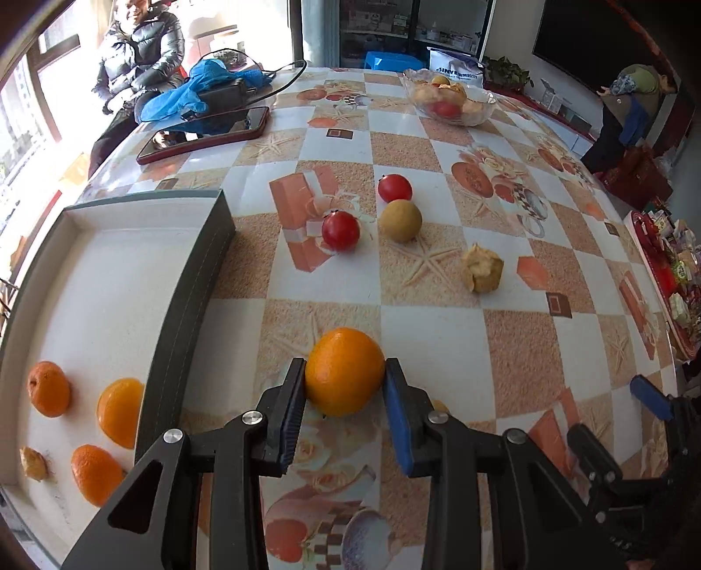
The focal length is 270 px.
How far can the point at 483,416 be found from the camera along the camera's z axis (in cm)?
11.9

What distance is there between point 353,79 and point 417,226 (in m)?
0.366

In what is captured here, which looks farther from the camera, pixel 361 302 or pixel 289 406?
pixel 361 302

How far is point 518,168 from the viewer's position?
233 mm

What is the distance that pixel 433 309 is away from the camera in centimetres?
14.7

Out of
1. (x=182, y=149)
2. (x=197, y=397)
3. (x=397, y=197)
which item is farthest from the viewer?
(x=182, y=149)

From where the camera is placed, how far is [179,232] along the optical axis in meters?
0.166

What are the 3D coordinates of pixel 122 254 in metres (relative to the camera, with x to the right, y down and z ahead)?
(-0.172, -0.035, 0.155)

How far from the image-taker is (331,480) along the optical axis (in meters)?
0.104

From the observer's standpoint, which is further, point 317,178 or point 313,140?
point 313,140

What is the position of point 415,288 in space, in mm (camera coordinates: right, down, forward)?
(41, -7, 153)

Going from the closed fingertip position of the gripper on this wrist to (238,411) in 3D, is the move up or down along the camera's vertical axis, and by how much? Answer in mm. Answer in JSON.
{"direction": "down", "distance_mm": 20}

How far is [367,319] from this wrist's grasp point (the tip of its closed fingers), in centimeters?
3.0

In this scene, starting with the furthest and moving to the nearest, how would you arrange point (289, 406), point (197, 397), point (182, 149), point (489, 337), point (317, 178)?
point (182, 149)
point (317, 178)
point (489, 337)
point (197, 397)
point (289, 406)

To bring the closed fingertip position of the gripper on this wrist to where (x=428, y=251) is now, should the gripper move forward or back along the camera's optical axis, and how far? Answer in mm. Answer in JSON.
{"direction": "forward", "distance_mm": 35}

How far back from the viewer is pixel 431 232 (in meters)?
0.173

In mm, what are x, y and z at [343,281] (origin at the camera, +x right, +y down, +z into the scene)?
(0, -10, 152)

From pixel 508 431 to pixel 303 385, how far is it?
79mm

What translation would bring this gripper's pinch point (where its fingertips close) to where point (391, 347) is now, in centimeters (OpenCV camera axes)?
(2.4, -1.0, 0.5)

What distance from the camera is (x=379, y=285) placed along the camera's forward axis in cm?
15.2

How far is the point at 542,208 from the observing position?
7.93 inches

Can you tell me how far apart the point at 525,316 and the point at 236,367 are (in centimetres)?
17.6

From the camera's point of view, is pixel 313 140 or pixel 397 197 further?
pixel 313 140

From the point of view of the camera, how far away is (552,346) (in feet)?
0.453

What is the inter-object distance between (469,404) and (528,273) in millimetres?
110

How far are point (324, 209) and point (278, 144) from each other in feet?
0.345

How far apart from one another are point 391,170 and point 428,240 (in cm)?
7.9
